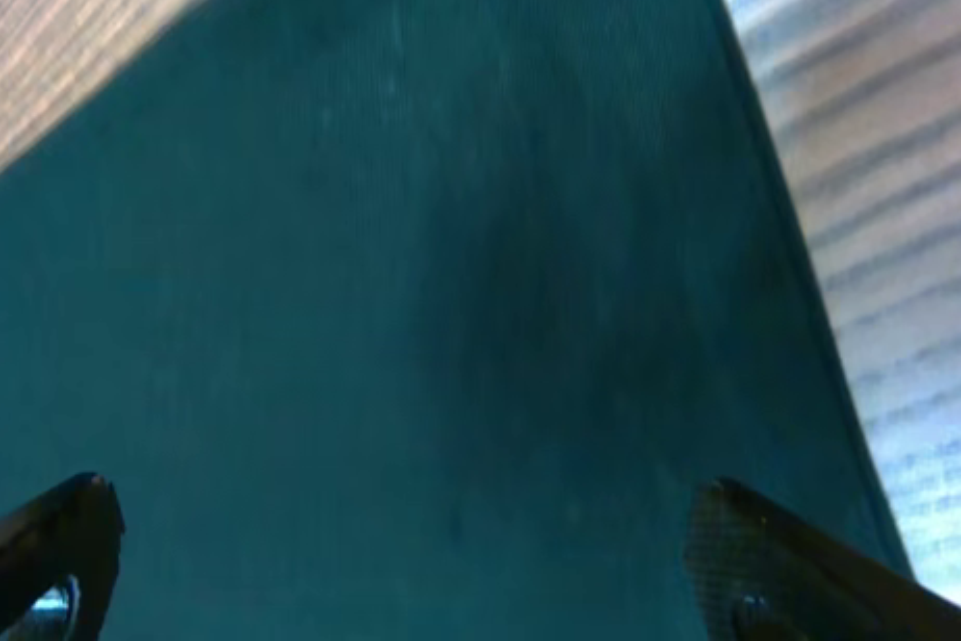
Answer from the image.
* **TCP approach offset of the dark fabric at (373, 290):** 8.9 centimeters
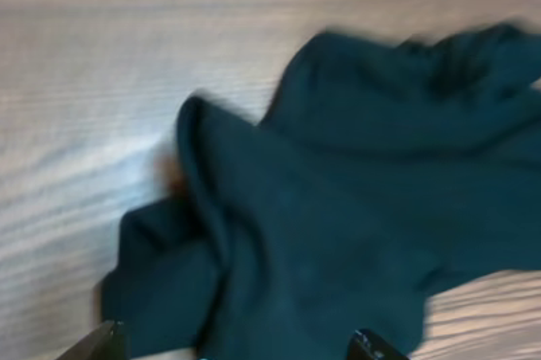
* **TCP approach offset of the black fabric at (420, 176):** 21.4 centimeters
